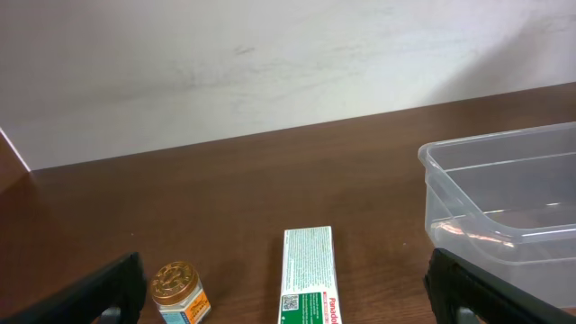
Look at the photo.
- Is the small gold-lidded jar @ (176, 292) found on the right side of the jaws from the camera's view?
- no
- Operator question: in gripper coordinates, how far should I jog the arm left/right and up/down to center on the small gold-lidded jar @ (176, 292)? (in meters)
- In the end effector's frame, pointing the fingers straight at the small gold-lidded jar @ (176, 292) calls for a shift of 0.091 meters to the left and 0.127 meters down.
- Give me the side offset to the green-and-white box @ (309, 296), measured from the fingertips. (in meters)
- 0.017 meters to the right to line up with the green-and-white box @ (309, 296).
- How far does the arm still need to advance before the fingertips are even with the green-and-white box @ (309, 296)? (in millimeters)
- About 99 millimeters.
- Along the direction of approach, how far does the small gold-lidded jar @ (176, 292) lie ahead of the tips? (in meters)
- Around 0.096 meters forward.
